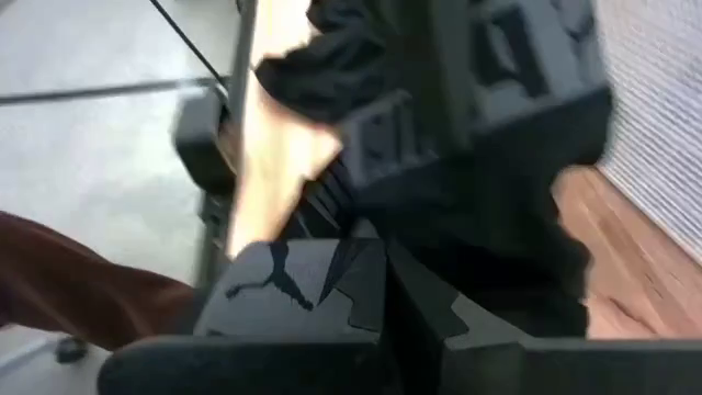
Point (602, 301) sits 19 cm from the camera.
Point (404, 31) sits 10 cm from the camera.
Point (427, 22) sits 9 cm from the camera.
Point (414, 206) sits 12 cm from the camera.
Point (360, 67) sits 30 cm from the camera.
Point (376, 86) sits 29 cm from the camera.
